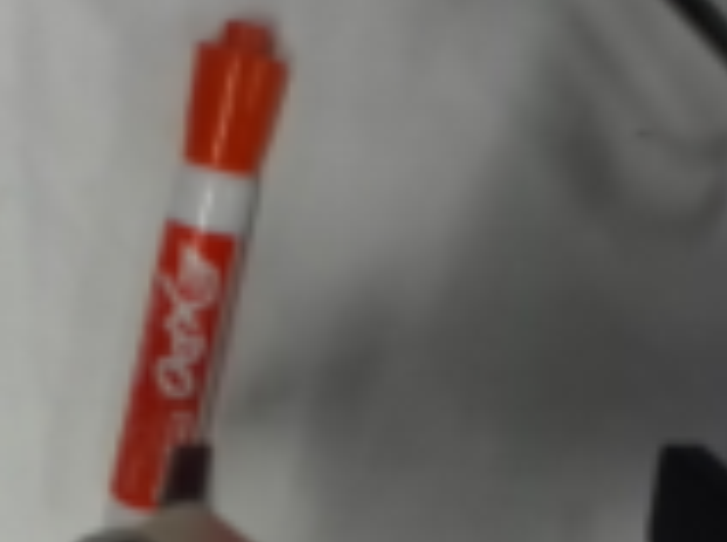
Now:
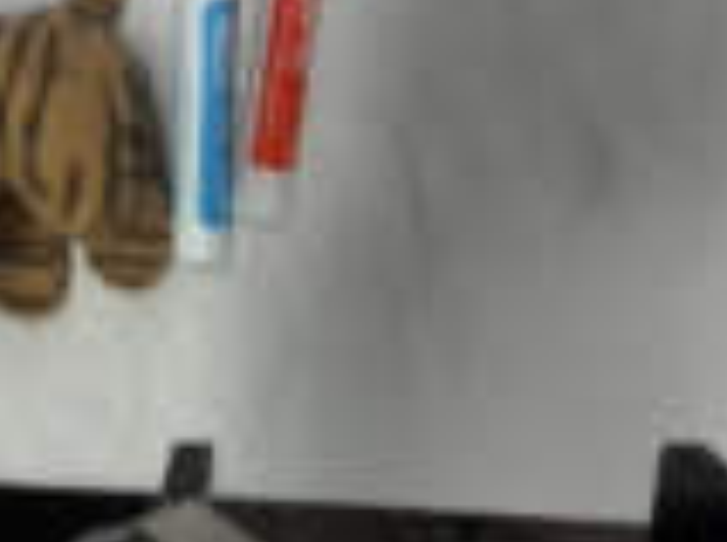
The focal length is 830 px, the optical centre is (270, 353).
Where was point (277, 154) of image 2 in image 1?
out of view
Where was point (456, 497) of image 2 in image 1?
out of view
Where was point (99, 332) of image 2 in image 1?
out of view
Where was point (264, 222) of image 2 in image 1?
out of view
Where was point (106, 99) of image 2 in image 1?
out of view
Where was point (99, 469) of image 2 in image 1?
out of view
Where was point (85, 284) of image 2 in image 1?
out of view
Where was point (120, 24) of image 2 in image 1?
out of view
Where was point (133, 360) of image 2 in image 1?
out of view
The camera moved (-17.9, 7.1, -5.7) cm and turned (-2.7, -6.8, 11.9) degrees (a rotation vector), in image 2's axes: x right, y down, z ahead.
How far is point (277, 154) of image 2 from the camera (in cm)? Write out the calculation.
Match in image 1: out of view, so can't triangulate
Depth ≈ 26.6 cm
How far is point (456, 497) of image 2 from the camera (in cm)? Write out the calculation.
Match in image 1: out of view, so can't triangulate
Depth ≈ 30.8 cm
